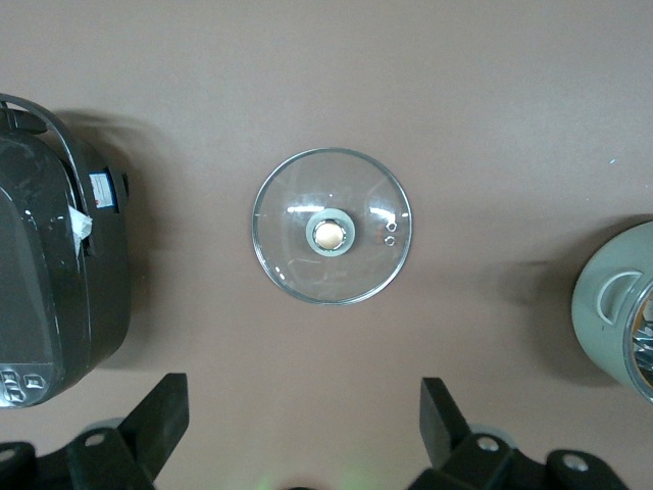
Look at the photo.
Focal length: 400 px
**Looking at this photo, what's the depth of the lid near (333, 226) (m)? Just the number.**
0.538

**If you measured from the camera, would pixel (373, 123) or pixel (24, 459) be closer?**
pixel (24, 459)

**distance from camera to pixel (382, 413) (m)? Just the number.**
0.661

